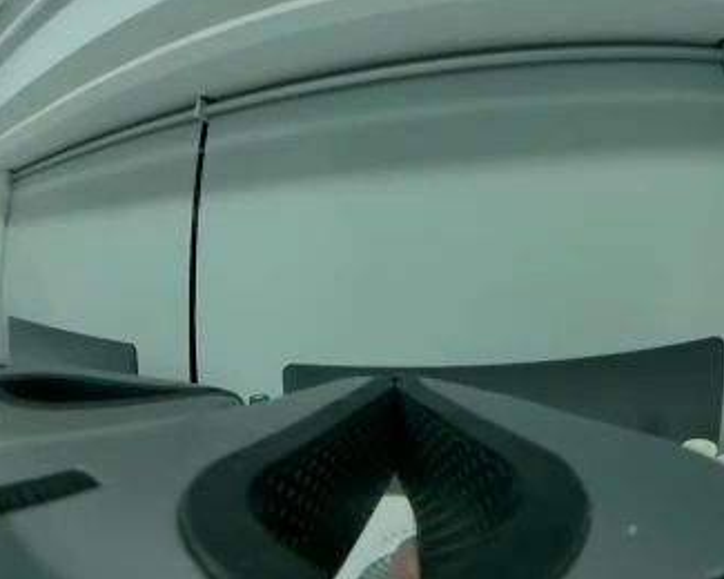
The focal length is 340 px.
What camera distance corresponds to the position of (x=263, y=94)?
0.946m

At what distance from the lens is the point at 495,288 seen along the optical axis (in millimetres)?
782

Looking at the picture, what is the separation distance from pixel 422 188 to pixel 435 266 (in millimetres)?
207

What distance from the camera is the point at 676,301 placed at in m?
0.639

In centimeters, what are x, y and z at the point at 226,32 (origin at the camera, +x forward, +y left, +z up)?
(78.0, 42.7, 72.8)

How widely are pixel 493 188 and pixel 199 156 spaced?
38.17 inches

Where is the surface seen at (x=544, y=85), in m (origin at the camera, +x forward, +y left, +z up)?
(0.713, -0.493, 0.539)

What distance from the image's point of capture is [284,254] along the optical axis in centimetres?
95.6

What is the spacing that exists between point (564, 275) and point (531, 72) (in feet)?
1.858

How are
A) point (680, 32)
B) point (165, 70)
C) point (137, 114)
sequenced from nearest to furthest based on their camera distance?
point (680, 32)
point (165, 70)
point (137, 114)

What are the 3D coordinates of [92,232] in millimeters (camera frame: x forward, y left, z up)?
(1247, 1157, 188)

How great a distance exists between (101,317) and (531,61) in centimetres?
176.4

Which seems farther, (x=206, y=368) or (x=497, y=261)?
(x=206, y=368)

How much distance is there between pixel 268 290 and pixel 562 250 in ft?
2.622

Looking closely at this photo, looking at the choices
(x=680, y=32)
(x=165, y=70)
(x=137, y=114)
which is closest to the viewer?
(x=680, y=32)

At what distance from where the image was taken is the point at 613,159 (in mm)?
670

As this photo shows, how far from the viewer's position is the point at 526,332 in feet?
2.500

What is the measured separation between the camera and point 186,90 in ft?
3.132

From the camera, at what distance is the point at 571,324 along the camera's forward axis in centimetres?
72.8

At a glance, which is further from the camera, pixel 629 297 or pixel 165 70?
pixel 165 70

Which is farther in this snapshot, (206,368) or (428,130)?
(206,368)

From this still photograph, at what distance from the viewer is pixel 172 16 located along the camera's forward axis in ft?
2.650

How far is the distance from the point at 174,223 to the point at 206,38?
615 mm
